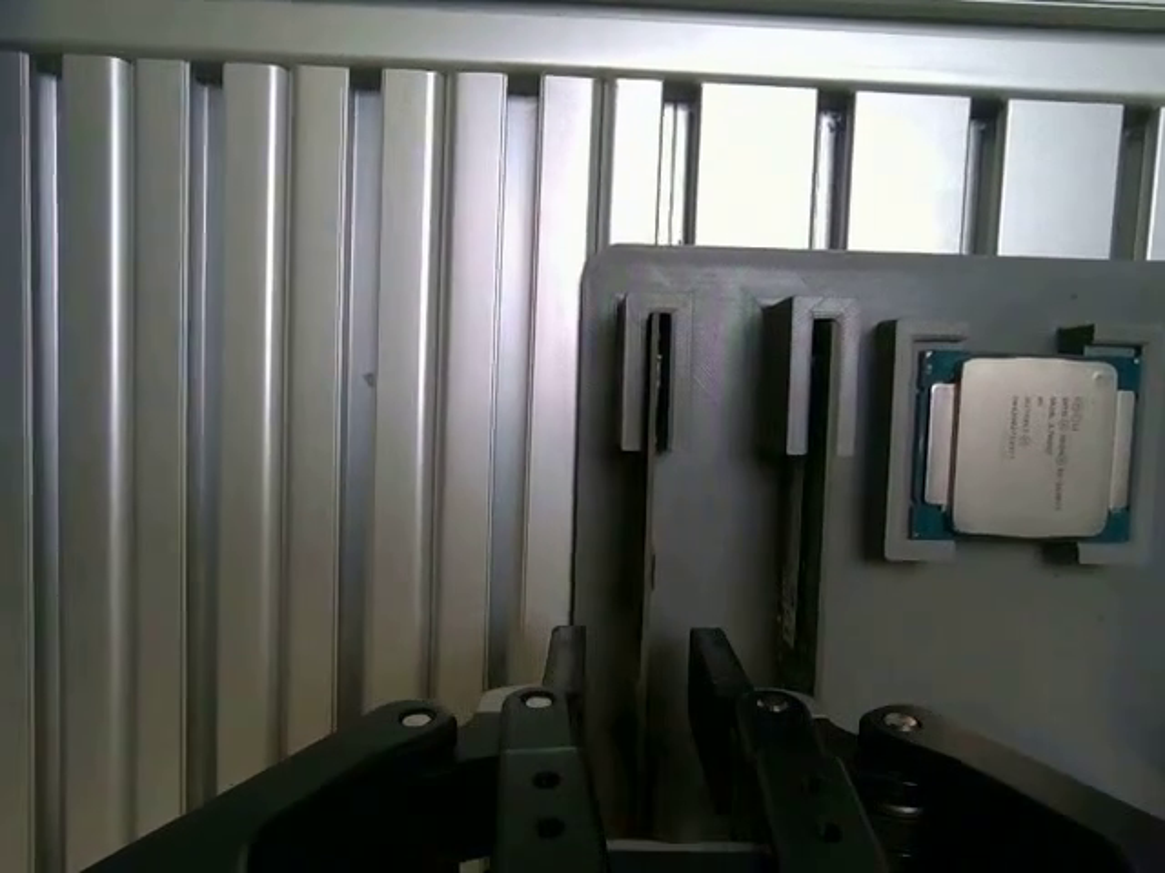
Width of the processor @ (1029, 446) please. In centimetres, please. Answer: 5.1 centimetres
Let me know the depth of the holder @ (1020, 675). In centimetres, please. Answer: 18.4 centimetres
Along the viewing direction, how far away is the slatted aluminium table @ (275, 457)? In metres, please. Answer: 0.188 metres
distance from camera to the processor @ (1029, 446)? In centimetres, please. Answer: 16.7 centimetres
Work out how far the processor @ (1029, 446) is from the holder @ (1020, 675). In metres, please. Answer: 0.063 metres
